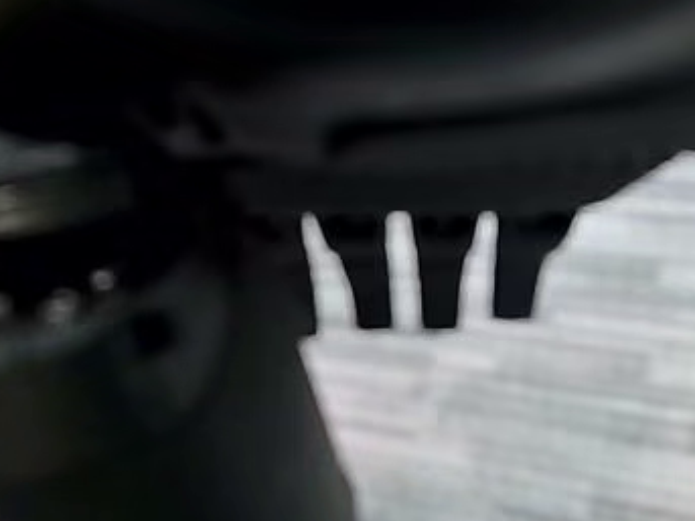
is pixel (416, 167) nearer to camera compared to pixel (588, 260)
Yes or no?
Yes
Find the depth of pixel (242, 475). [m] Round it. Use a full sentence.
In this image, the depth of pixel (242, 475) is roughly 0.06 m.
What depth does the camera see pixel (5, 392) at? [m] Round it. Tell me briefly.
The photo places pixel (5, 392) at a depth of 0.06 m.
